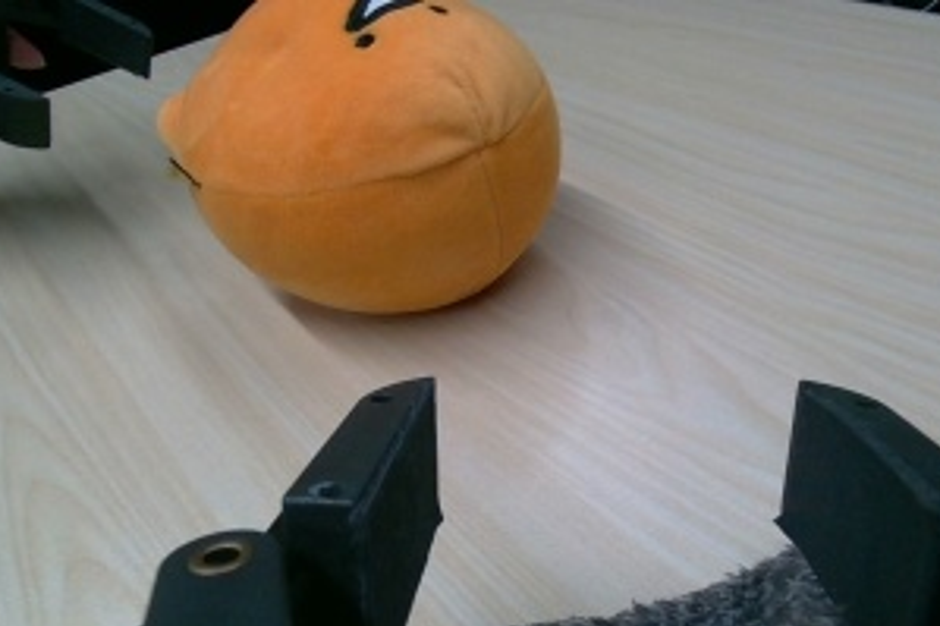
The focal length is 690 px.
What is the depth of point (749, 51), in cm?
41.6
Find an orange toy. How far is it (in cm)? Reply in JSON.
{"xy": [359, 130], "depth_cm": 19.7}
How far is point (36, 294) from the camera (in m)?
0.304
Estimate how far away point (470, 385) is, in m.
0.233
